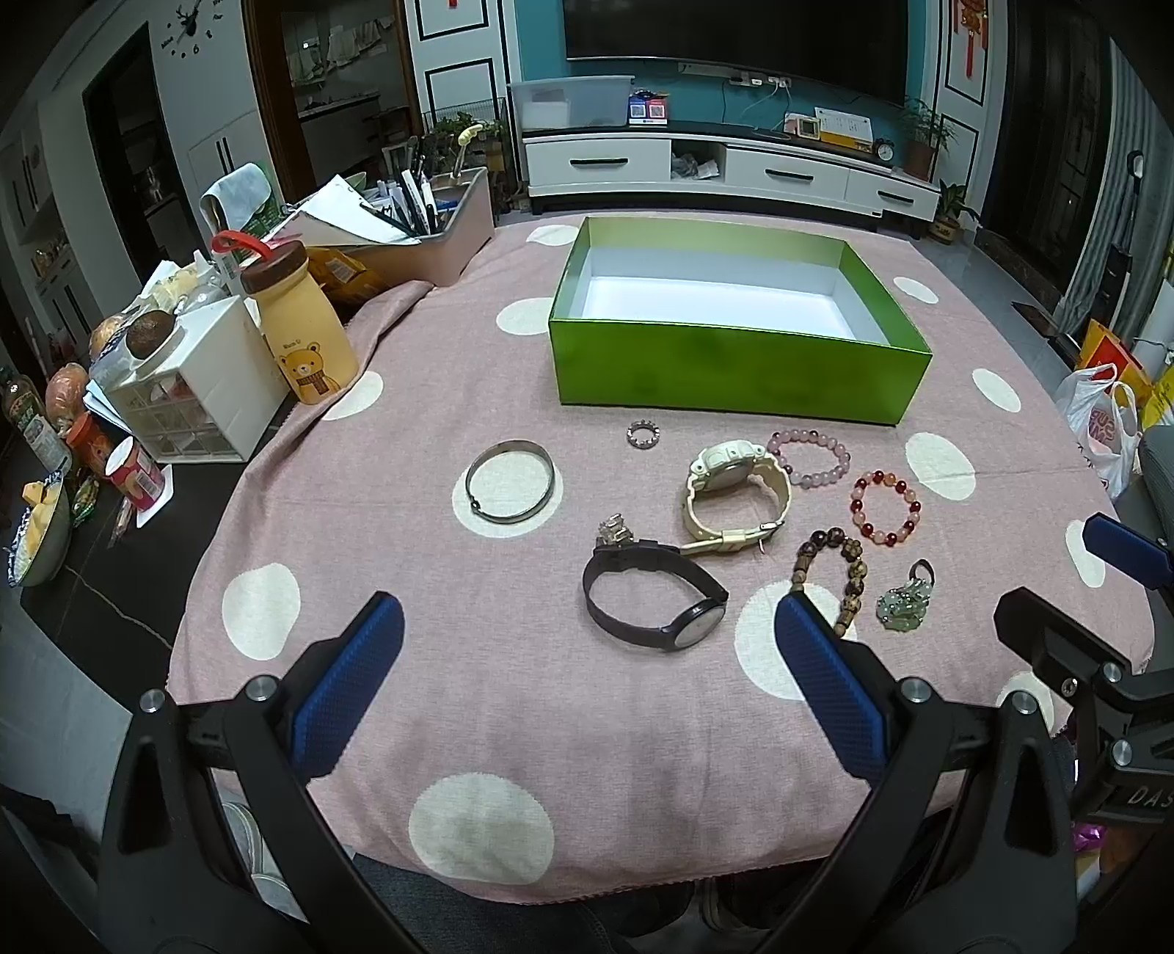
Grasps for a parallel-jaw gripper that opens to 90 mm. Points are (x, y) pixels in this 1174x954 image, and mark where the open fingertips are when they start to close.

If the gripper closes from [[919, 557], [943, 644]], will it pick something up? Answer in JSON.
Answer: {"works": false, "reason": "slips"}

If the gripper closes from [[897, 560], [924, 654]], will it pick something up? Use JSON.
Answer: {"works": true}

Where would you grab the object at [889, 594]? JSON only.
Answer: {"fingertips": [[886, 565], [919, 649]]}

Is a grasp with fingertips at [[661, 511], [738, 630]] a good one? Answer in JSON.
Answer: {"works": true}

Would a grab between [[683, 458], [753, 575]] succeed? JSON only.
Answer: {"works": true}

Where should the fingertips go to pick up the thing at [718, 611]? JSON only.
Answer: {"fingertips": [[667, 489], [741, 608]]}

